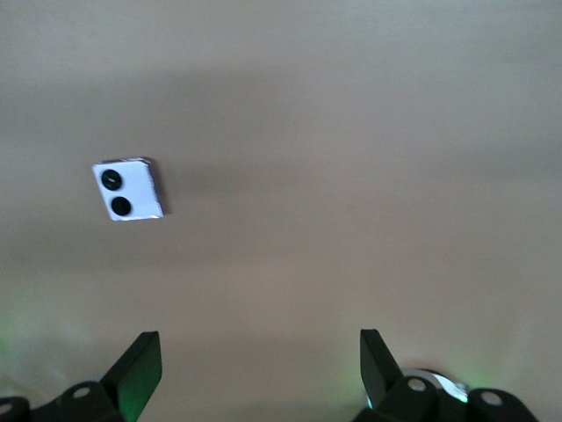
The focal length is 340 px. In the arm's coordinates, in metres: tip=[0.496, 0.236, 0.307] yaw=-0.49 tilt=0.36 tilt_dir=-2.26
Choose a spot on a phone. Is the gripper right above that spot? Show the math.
Phone: pixel (128, 190)
Where the gripper would land: (289, 150)
Offset right in the picture ≈ -0.214 m
Offset up in the picture ≈ -0.049 m
Picture right, in the arm's axes = (cos(yaw), sin(yaw)) = (cos(-0.49), sin(-0.49)) = (0.882, -0.471)
Picture up, in the arm's axes = (-sin(yaw), cos(yaw)) = (0.471, 0.882)
Move = offset right × picture right + offset up × picture up = -0.214 × (0.882, -0.471) + (-0.049) × (0.471, 0.882) = (-0.212, 0.058) m
Target = tip + move = (0.496, 0.236) + (-0.212, 0.058) = (0.284, 0.294) m
Distance to move = √((-0.212)² + 0.058²) = 0.220 m
Lined up (within 0.02 m)? 0.220 ≥ 0.02, so no
